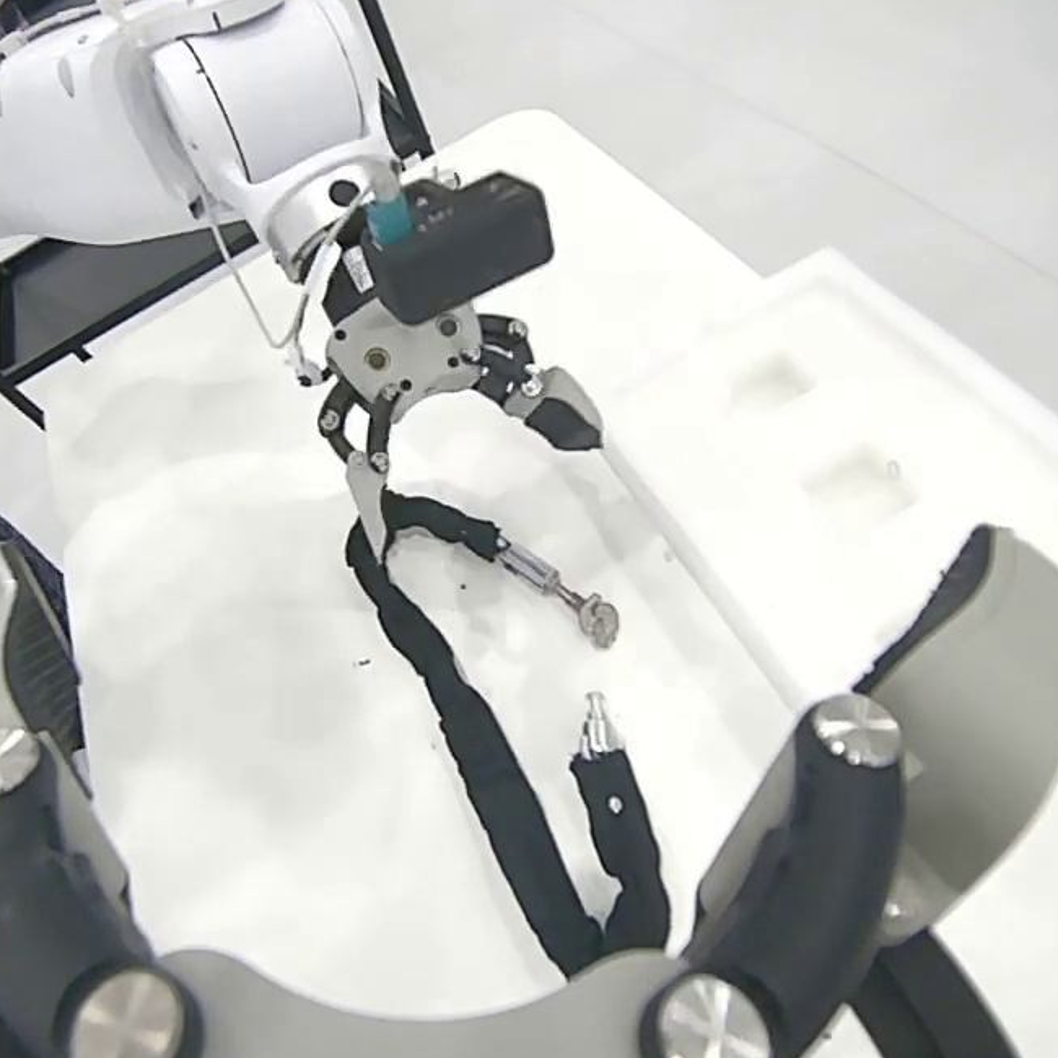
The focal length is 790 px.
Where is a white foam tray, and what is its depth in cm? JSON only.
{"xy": [816, 456], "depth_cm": 45.9}
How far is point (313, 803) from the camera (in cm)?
47.4
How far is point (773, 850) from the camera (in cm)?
7.2
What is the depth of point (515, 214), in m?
0.286
